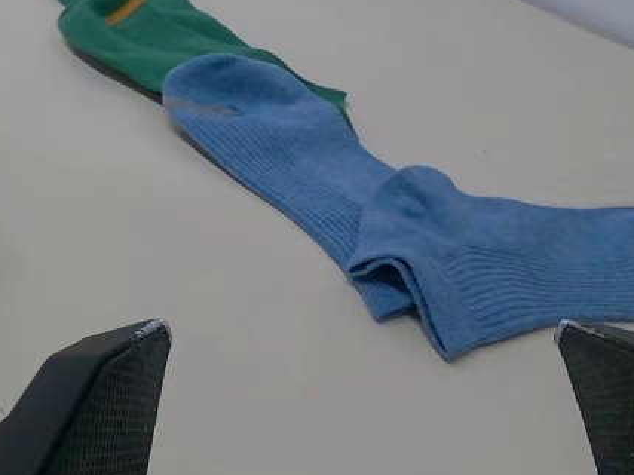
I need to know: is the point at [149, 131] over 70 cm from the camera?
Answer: no
